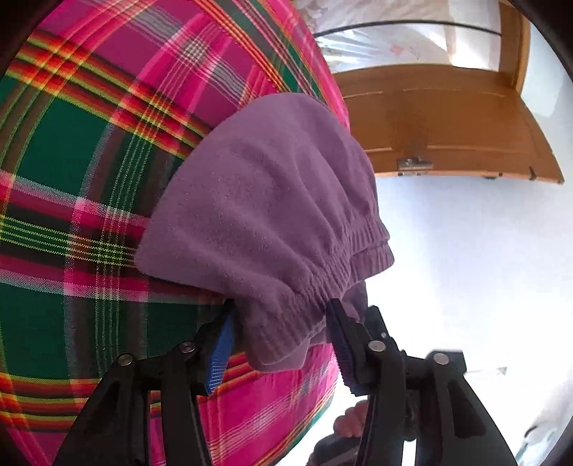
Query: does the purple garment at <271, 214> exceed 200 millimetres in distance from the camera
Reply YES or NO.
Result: NO
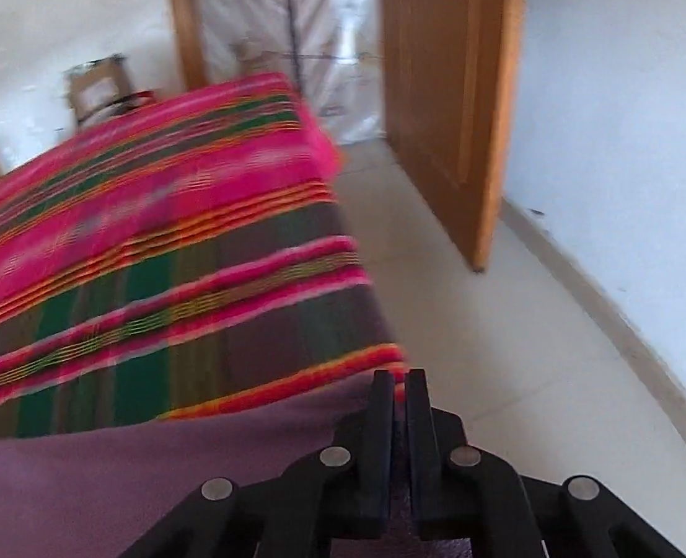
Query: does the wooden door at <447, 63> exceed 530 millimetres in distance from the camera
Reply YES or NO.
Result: YES
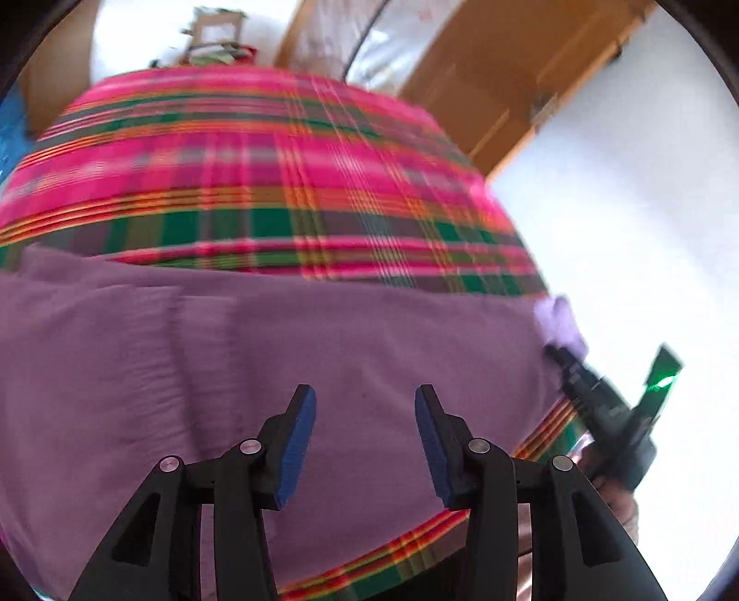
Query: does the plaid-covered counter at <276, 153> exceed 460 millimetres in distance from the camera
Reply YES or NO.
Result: NO
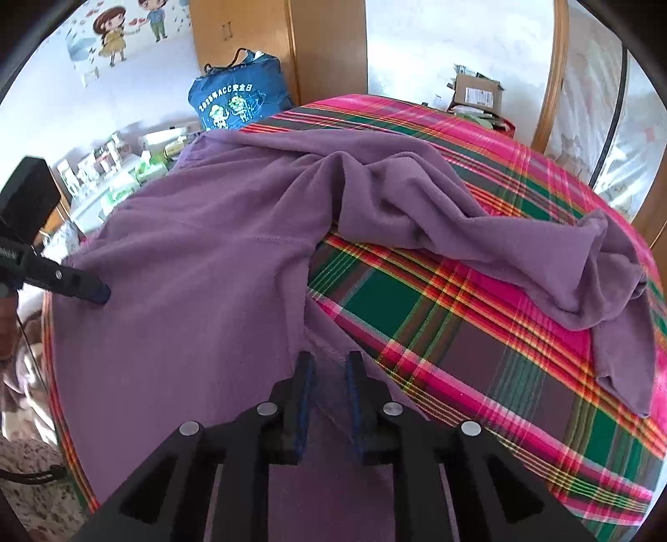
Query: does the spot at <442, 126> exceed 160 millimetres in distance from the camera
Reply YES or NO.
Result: YES
